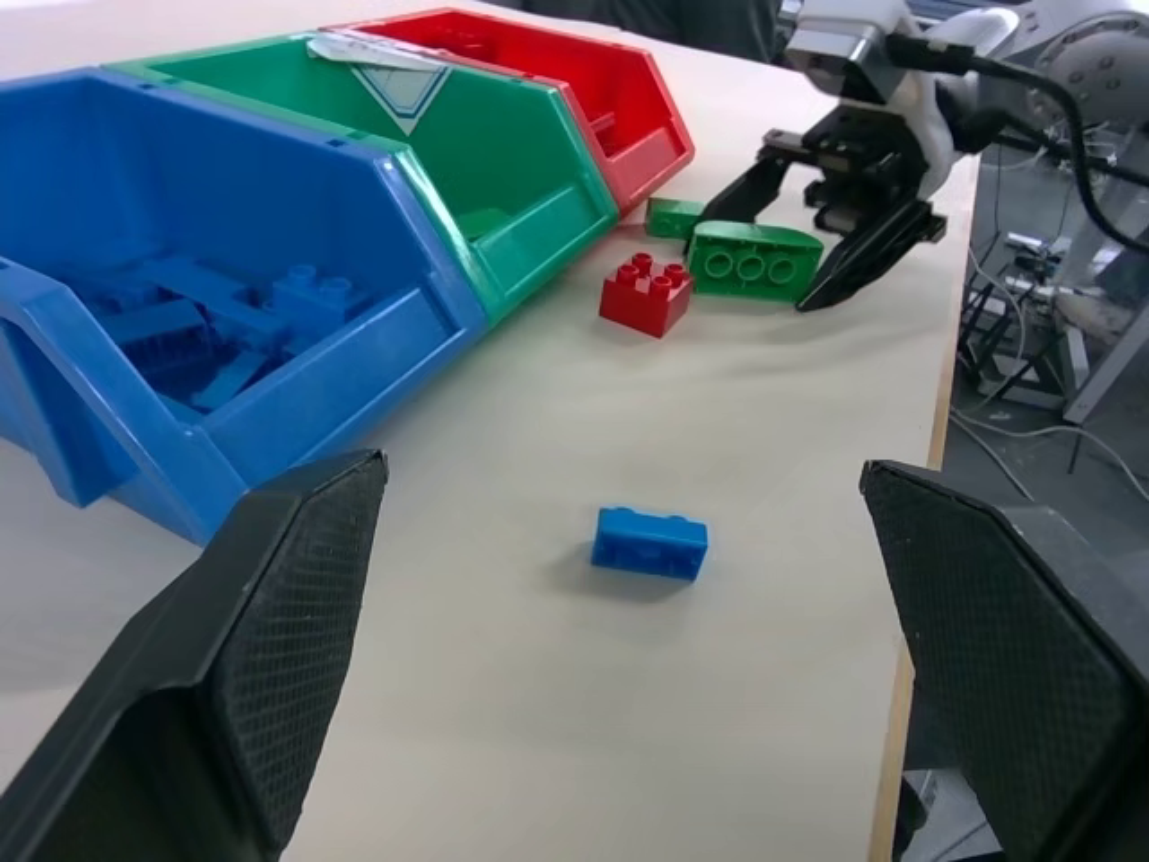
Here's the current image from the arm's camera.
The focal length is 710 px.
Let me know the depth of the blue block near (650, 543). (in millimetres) 206 millimetres.
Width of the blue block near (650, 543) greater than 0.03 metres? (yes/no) No.
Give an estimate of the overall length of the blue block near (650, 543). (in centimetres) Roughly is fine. 3 centimetres.
